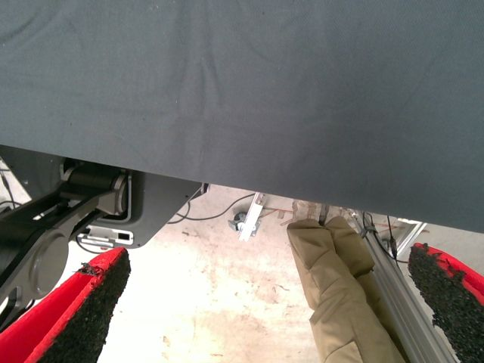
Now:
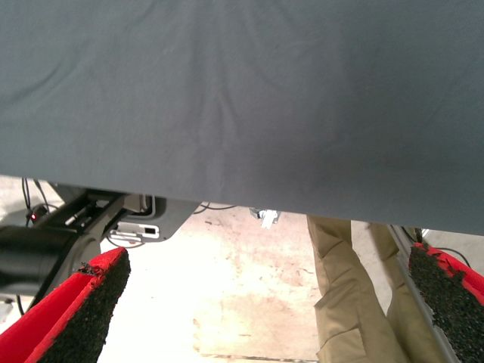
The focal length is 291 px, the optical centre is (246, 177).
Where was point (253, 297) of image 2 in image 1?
[228, 314]
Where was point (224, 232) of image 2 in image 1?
[201, 244]
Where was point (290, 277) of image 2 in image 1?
[265, 293]
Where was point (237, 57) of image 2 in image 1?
[223, 21]
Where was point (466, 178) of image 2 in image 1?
[441, 164]
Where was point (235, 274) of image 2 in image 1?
[210, 289]
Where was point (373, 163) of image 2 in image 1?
[353, 143]
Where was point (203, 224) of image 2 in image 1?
[179, 234]
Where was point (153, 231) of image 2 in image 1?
[127, 237]
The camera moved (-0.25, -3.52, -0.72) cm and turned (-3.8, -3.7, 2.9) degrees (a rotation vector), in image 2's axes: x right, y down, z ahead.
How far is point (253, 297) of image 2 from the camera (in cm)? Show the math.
Match in image 1: (228, 314)
Lens distortion: small
With the camera's turn undone = (228, 314) rotated by (3.8, 3.7, -2.9) degrees = (253, 291)
Shift in y = 291 − 297 = -6 px, too small to triangulate
Depth ≈ 175.1 cm
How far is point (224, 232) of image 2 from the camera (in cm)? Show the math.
Match in image 1: (201, 244)
Lens distortion: small
With the camera's turn undone = (201, 244) rotated by (3.8, 3.7, -2.9) degrees = (223, 225)
Shift in y = 225 − 232 = -7 px, too small to triangulate
Depth ≈ 147.1 cm
